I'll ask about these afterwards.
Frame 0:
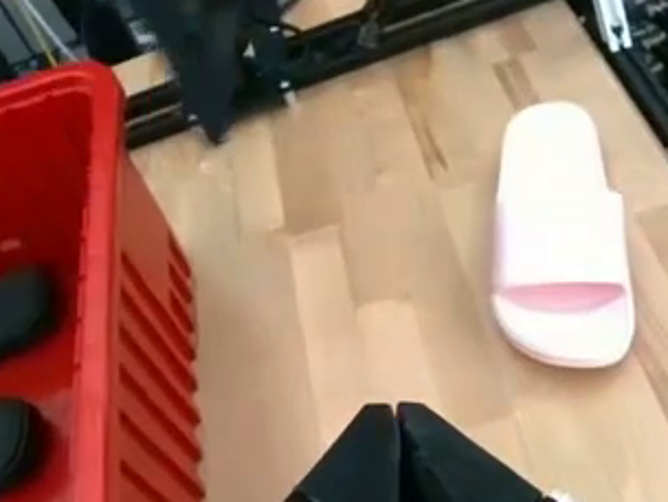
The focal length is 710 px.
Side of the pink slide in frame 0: right.
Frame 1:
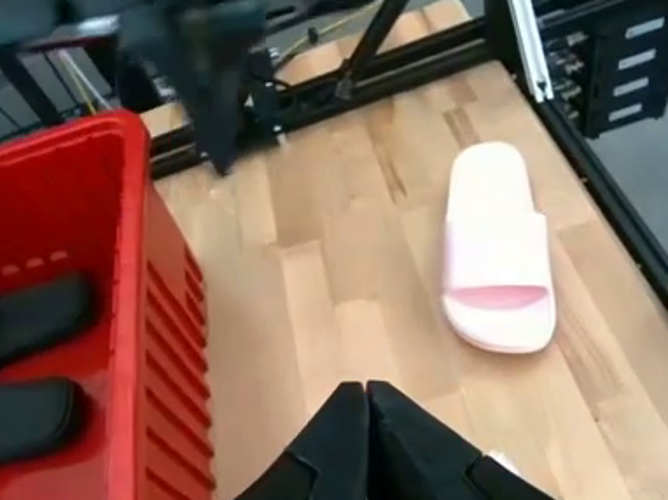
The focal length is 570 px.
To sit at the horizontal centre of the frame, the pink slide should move left.
